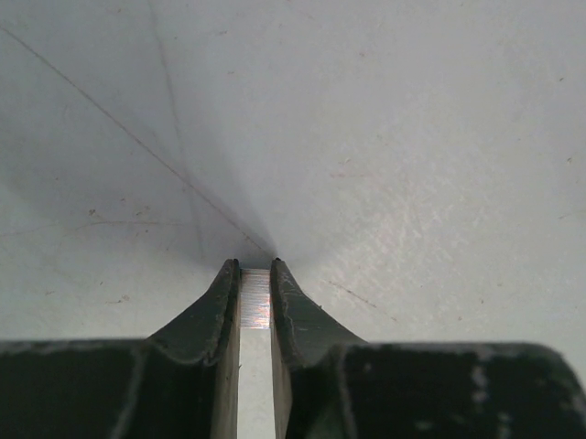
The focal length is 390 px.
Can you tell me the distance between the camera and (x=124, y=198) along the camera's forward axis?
139 millimetres

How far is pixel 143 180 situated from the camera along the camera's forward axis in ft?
0.45

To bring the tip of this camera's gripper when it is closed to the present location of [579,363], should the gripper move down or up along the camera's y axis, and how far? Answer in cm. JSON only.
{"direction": "down", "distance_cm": 4.2}

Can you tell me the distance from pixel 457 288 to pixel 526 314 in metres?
0.03

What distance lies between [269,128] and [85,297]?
100 mm

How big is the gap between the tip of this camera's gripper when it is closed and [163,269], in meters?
0.04

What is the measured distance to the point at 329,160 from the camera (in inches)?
5.44

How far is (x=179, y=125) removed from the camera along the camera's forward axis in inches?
5.16

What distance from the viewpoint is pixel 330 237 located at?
14.8 cm

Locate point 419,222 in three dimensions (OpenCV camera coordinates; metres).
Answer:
(0.046, 0.001, 0.148)

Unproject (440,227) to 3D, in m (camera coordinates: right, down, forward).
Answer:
(0.054, 0.003, 0.149)

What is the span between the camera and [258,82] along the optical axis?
12.8cm

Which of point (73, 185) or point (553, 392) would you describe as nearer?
point (553, 392)

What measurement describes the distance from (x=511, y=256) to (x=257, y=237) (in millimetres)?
96

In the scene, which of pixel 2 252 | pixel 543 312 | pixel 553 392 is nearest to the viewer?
pixel 553 392

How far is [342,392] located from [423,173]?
0.396 feet

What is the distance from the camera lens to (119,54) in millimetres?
122

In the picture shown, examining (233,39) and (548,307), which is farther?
(548,307)

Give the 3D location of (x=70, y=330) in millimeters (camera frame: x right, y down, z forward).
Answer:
(-93, 47, 157)

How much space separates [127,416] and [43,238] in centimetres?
14.0

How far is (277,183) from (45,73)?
0.282ft

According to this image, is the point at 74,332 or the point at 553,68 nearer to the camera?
the point at 553,68

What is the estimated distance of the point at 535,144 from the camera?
140mm

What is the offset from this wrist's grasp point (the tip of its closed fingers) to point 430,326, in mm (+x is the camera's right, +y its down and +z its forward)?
(70, 25, 15)

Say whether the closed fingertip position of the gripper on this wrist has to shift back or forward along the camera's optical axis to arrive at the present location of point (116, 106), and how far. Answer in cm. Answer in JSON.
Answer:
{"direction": "back", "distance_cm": 2.1}

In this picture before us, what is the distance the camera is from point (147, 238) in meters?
0.14

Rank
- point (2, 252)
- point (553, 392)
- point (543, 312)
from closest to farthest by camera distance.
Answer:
point (553, 392) → point (2, 252) → point (543, 312)
